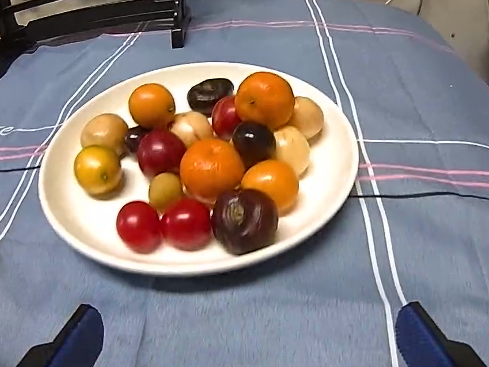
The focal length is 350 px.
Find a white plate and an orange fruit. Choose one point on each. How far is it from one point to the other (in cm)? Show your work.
White plate: at (84, 221), depth ≈ 23.8 cm
Orange fruit: at (264, 99), depth ≈ 24.2 cm
Gap across the image ≈ 15.6 cm
Depth gap = 24.2 - 23.8 = 0.4 cm
Straight-line distance = sqrt(gap across the image^2 + depth gap^2) = sqrt(15.6^2 + 0.4^2) = 15.6 cm
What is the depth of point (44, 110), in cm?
36.4
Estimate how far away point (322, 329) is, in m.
0.191
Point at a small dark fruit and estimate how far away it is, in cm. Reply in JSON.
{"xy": [206, 94], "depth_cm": 32.1}
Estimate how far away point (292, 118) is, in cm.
27.1
